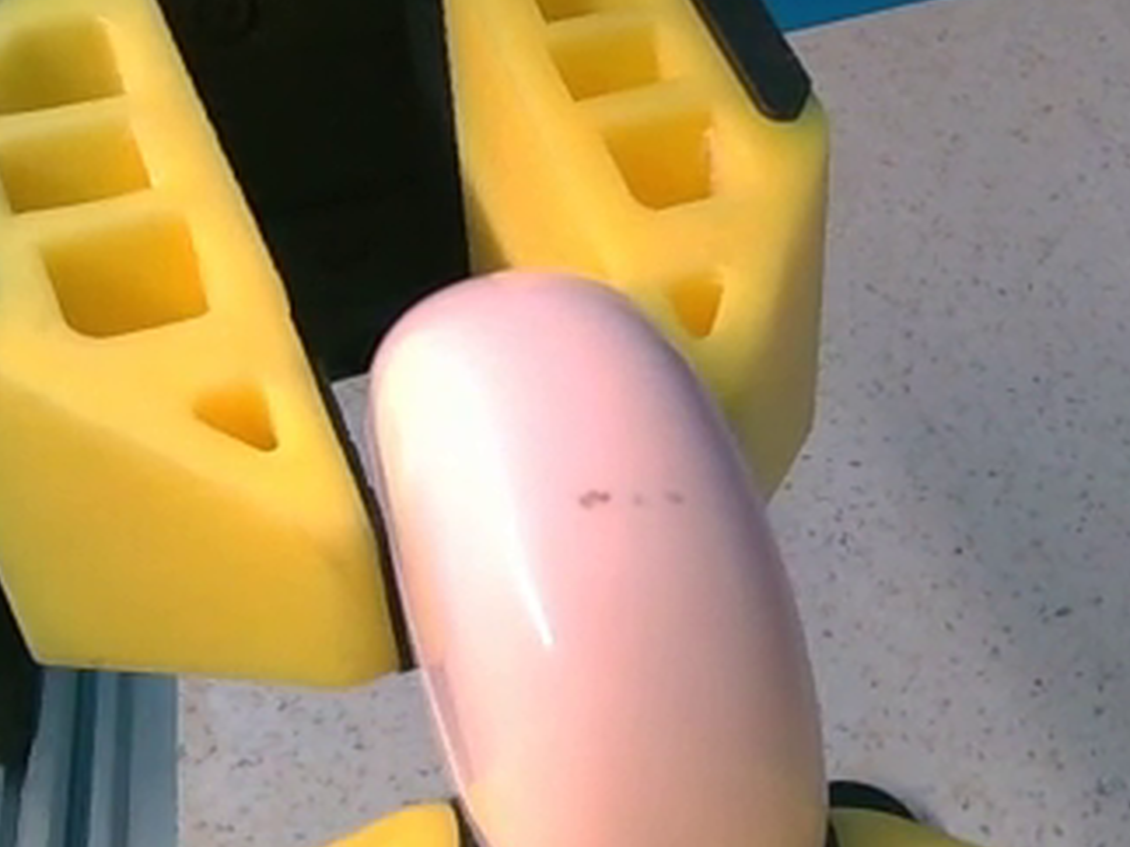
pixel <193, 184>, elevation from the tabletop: 32.7 centimetres
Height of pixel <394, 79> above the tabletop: 30.5 centimetres
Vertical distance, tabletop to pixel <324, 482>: 31.9 centimetres
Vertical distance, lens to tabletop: 38.2 centimetres
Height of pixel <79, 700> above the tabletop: 0.0 centimetres
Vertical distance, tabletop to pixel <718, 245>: 31.6 centimetres
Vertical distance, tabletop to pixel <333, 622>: 31.1 centimetres
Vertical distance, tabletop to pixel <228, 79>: 31.0 centimetres
